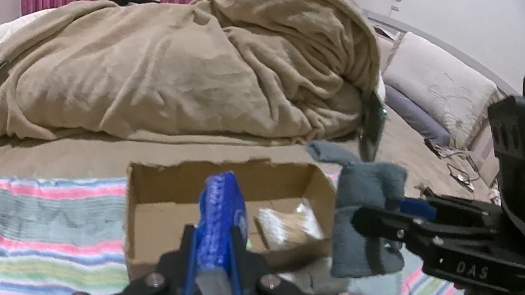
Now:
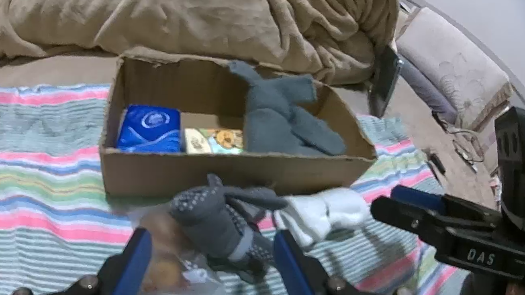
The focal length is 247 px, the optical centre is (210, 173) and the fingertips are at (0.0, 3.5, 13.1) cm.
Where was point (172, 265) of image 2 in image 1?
out of view
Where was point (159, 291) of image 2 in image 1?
out of view
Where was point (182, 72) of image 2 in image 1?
[183, 172]
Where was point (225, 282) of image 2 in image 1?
out of view
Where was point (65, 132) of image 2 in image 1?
[86, 225]
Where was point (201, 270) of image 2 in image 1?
out of view
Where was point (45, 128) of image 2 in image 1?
[67, 220]
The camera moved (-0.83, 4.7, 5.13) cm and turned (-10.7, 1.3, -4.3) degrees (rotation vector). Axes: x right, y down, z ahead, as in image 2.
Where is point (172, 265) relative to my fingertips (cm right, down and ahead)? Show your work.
In image 1: out of view, so can't triangulate
Depth: about 14.6 cm
Right of the camera: about -2.4 cm
Down from the camera: about 5.8 cm
Offset = (right, down, depth) - fingertips = (-2.4, 5.8, 14.6) - (0.0, 3.5, 13.1) = (-2.4, 2.3, 1.5) cm
Would the fingertips close on that exact spot? no
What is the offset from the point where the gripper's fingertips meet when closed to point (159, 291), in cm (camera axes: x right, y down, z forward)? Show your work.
In image 1: out of view, so can't triangulate
Depth: about 13.3 cm
Right of the camera: about -3.0 cm
Down from the camera: about 7.1 cm
Offset = (right, down, depth) - fingertips = (-3.0, 7.1, 13.3) - (0.0, 3.5, 13.1) = (-3.0, 3.6, 0.2) cm
Would the fingertips close on that exact spot? no
